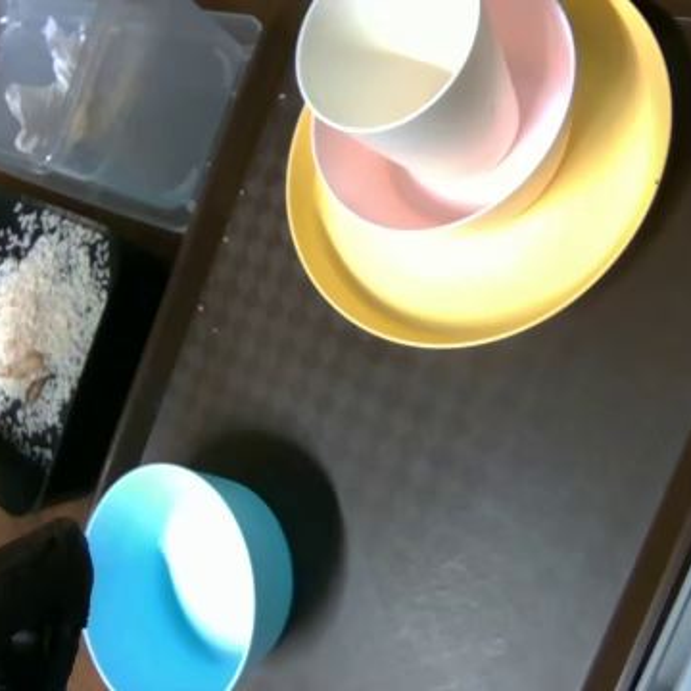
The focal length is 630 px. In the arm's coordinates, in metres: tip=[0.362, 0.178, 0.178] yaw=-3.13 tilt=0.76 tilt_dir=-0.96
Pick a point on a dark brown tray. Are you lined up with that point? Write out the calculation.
Dark brown tray: pixel (515, 459)
Spot straight below the gripper: (597, 500)
Error right in the image ~ -0.034 m
Error up in the image ~ 0.015 m
Image right, in the arm's axes = (cos(yaw), sin(yaw)) = (cos(-3.13), sin(-3.13)) = (-1.000, -0.012)
Image up, in the arm's axes = (-sin(yaw), cos(yaw)) = (0.012, -1.000)
Move = error right * image right + error up * image up = -0.034 * (-1.000, -0.012) + 0.015 * (0.012, -1.000) = (0.034, -0.015) m
Goal = tip + move = (0.362, 0.178) + (0.034, -0.015) = (0.396, 0.163) m
Distance to move = sqrt(0.034**2 + (-0.015)**2) = 0.037 m
Lined up (within 0.02 m)? 0.037 >= 0.02, so no
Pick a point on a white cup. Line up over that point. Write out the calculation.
White cup: pixel (400, 60)
Spot straight below the gripper: (597, 500)
Error right in the image ~ -0.047 m
Error up in the image ~ 0.161 m
Image right, in the arm's axes = (cos(yaw), sin(yaw)) = (cos(-3.13), sin(-3.13)) = (-1.000, -0.012)
Image up, in the arm's axes = (-sin(yaw), cos(yaw)) = (0.012, -1.000)
Move = error right * image right + error up * image up = -0.047 * (-1.000, -0.012) + 0.161 * (0.012, -1.000) = (0.049, -0.160) m
Goal = tip + move = (0.362, 0.178) + (0.049, -0.160) = (0.411, 0.018) m
Distance to move = sqrt(0.049**2 + (-0.160)**2) = 0.167 m
Lined up before the move (within 0.02 m)? 0.167 >= 0.02, so no
